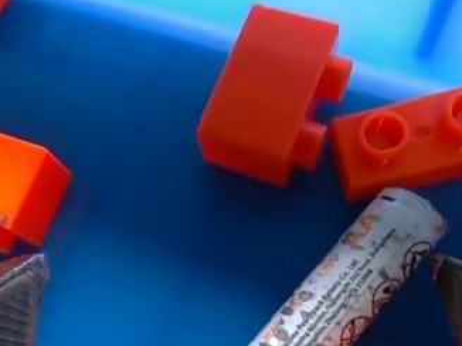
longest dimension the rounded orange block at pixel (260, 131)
1.5 in
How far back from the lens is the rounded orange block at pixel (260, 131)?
4.7 in
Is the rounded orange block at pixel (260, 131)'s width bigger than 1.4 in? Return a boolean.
False
